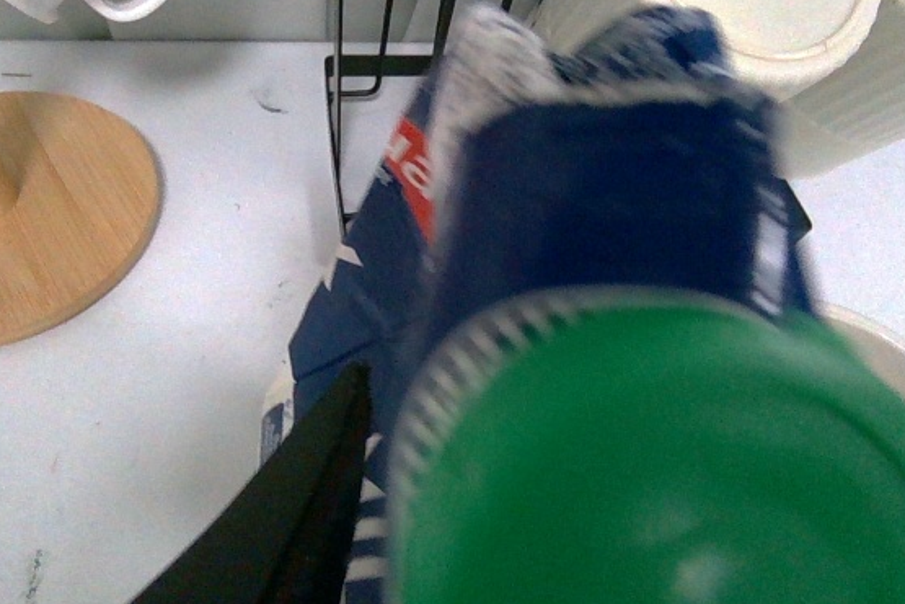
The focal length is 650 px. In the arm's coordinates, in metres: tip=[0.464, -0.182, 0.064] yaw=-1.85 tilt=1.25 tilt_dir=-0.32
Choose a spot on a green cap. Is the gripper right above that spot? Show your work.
Green cap: pixel (664, 466)
Where the gripper would land: (486, 367)
Offset right in the image: about 0.010 m
Offset up in the image: about -0.025 m
Image right, in the arm's axes = (cos(yaw), sin(yaw)) = (cos(-1.85), sin(-1.85)) = (-0.276, -0.961)
Image up, in the arm's axes = (-sin(yaw), cos(yaw)) = (0.961, -0.276)
Move = offset right * image right + offset up * image up = 0.010 * (-0.276, -0.961) + (-0.025) * (0.961, -0.276) = (-0.027, -0.003) m
New position = tip + move = (0.464, -0.182) + (-0.027, -0.003) = (0.437, -0.185) m
Length of the move = sqrt((-0.027)^2 + (-0.003)^2) = 0.027 m
Lined up (within 0.02 m)? 0.027 >= 0.02, so no
